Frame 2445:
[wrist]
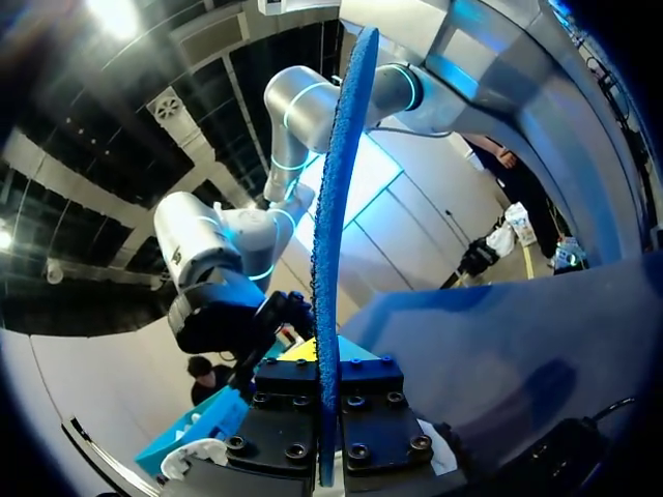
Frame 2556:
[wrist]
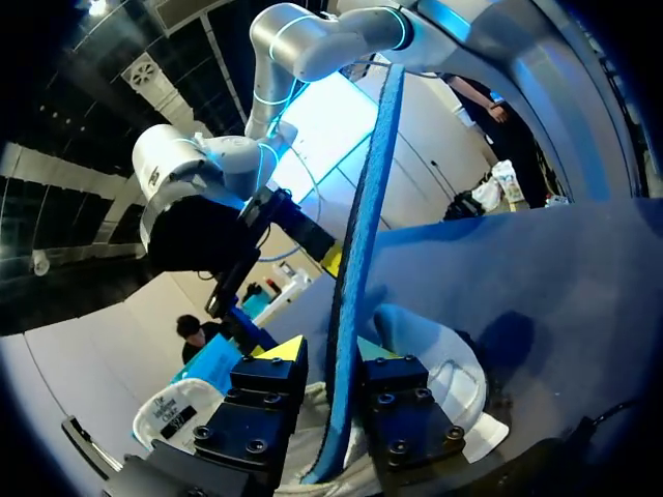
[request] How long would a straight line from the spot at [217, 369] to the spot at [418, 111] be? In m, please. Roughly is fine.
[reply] About 2.7 m
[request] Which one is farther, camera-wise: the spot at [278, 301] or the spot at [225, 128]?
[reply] The spot at [225, 128]
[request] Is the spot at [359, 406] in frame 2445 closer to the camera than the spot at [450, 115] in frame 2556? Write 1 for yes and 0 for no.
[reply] 1
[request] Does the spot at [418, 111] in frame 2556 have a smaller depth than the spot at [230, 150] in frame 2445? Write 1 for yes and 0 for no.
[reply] 1
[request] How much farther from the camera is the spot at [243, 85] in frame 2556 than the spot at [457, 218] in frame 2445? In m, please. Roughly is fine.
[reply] 1.2 m
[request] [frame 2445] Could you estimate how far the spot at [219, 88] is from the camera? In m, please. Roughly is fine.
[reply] About 2.8 m
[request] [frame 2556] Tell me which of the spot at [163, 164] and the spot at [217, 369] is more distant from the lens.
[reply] The spot at [217, 369]
